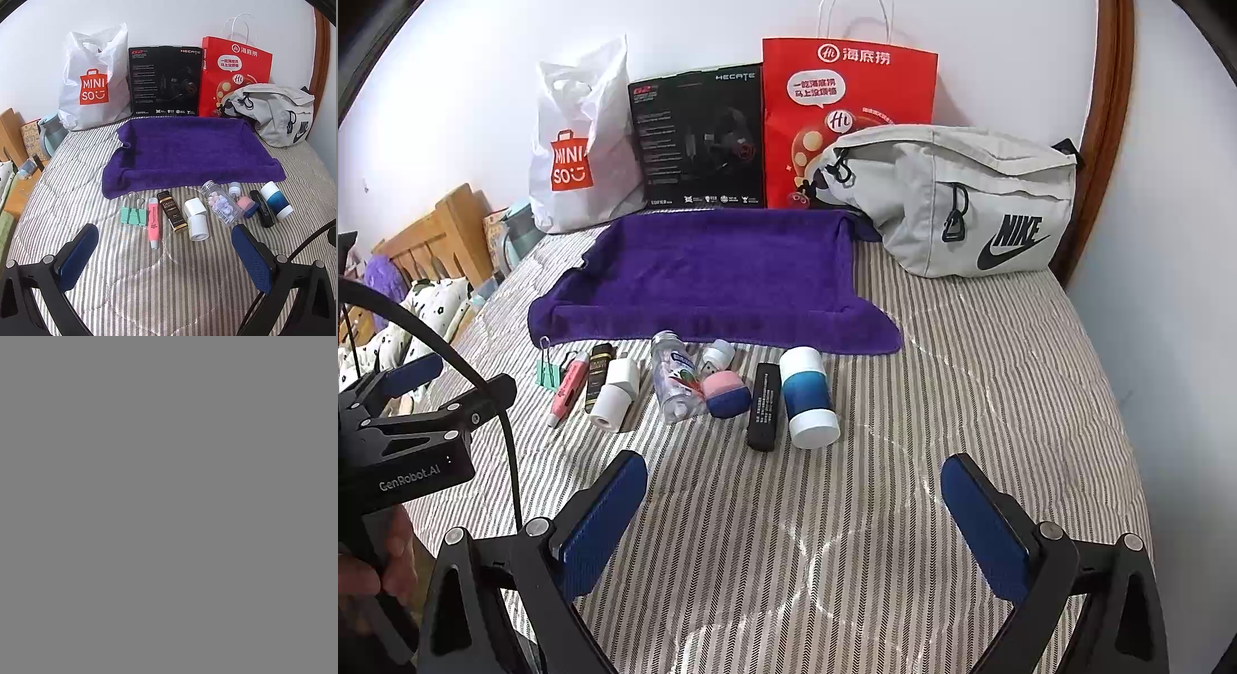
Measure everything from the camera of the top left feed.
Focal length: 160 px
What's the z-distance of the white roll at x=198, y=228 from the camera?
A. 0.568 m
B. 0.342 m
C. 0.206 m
C
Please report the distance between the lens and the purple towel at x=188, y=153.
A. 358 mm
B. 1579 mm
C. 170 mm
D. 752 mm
A
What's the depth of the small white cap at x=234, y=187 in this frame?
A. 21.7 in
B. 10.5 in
B
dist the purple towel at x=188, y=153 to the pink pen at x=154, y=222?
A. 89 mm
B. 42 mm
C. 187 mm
C
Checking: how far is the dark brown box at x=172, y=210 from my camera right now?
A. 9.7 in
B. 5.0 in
A
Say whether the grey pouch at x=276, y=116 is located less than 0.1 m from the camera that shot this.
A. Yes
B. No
B
